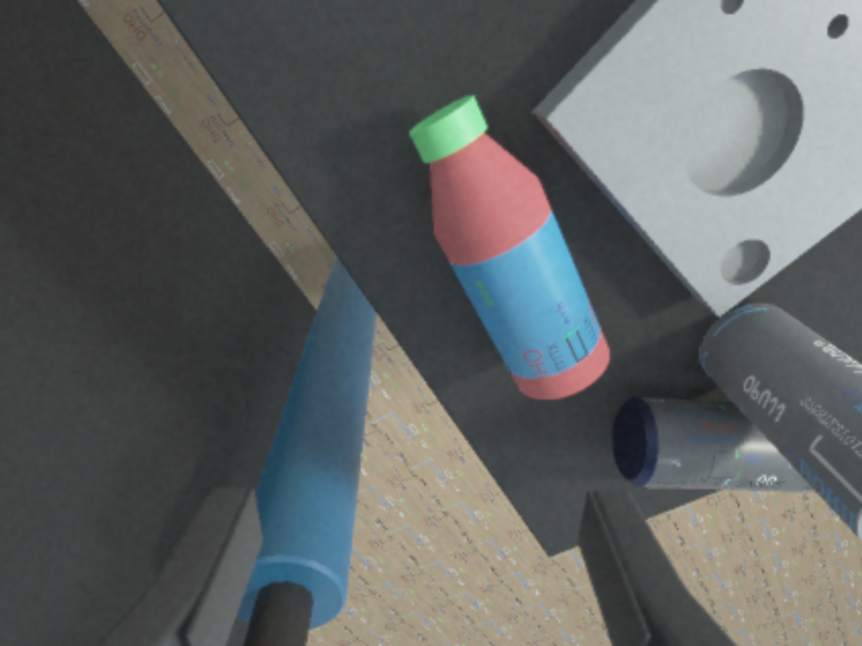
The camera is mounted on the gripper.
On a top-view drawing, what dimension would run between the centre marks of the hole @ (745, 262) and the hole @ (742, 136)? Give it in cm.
6.1 cm

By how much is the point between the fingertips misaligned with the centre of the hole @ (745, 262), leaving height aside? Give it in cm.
16.4 cm

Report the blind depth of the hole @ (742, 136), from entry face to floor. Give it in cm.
1.1 cm

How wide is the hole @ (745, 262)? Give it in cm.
2.4 cm

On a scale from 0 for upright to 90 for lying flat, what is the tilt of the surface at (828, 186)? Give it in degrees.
90 deg

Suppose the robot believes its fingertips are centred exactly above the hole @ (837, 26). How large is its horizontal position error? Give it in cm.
20.2 cm

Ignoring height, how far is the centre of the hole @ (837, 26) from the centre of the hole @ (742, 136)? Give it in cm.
4.8 cm

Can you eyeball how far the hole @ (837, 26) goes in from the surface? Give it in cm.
0.9 cm

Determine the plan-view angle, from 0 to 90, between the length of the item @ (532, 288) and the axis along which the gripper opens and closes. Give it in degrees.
61 deg

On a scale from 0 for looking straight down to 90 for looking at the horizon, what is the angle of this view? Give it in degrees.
27 deg

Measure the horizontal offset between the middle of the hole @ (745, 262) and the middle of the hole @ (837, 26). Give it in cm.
9.8 cm

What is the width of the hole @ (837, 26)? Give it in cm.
0.8 cm

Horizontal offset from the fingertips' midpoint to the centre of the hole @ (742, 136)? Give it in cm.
15.9 cm

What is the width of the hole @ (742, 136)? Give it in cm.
5.2 cm

